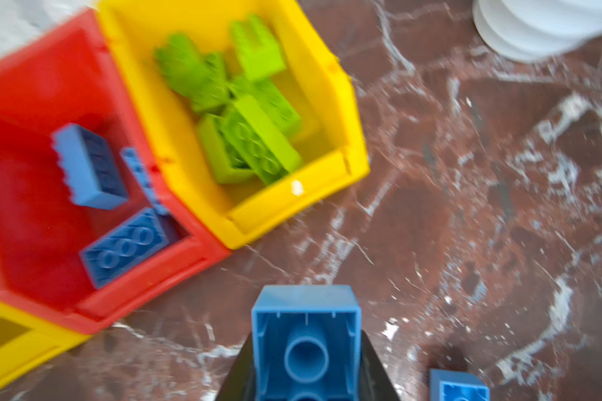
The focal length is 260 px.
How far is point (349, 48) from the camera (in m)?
0.24
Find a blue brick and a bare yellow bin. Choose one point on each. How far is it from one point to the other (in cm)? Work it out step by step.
Blue brick: pixel (306, 320), depth ≈ 7.7 cm
Bare yellow bin: pixel (163, 4), depth ≈ 18.6 cm
Gap across the image ≈ 19.7 cm
Depth gap = 18.6 - 7.7 = 10.9 cm
Total distance = √(gap across the image² + depth gap²) = √(19.7² + 10.9²) = 22.5 cm
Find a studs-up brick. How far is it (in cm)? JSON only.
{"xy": [146, 233], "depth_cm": 20.8}
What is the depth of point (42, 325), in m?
0.17
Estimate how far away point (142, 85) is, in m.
0.16
